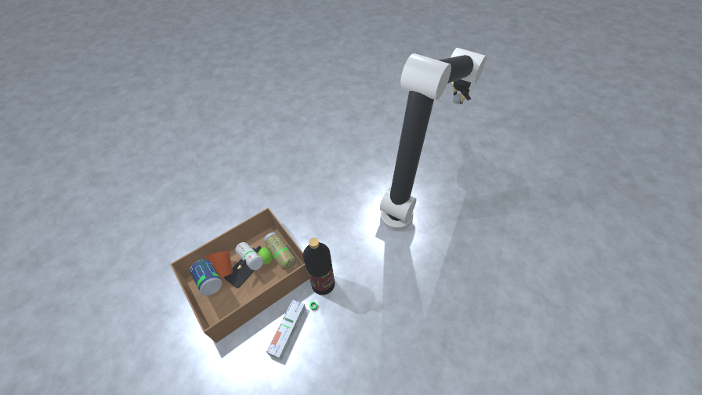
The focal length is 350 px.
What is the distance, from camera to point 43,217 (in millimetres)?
1553

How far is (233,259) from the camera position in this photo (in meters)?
1.40

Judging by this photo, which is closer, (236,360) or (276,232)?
(236,360)

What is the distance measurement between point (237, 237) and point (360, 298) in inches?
21.05

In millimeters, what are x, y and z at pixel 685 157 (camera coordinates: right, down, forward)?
(1552, -184, 1648)

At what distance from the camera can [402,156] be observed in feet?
3.98

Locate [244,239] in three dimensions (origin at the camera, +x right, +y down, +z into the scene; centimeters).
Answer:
(-42.8, 16.9, 143.1)

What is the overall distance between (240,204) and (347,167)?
0.52m

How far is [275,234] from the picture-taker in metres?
1.35

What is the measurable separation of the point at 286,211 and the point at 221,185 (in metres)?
0.35

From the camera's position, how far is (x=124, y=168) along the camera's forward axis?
1717mm

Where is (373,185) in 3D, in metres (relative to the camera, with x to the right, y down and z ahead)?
(0.101, -0.055, 1.605)

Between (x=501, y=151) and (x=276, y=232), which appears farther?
(x=501, y=151)

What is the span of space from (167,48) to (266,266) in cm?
184.1

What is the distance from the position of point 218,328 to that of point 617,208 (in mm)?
1633

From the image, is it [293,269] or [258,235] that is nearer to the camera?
[293,269]

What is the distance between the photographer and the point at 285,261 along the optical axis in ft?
4.17

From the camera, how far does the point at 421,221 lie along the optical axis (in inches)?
58.31

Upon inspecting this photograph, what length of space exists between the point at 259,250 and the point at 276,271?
0.10 m

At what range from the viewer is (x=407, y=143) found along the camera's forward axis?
1.17m

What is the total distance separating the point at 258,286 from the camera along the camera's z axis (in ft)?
4.35
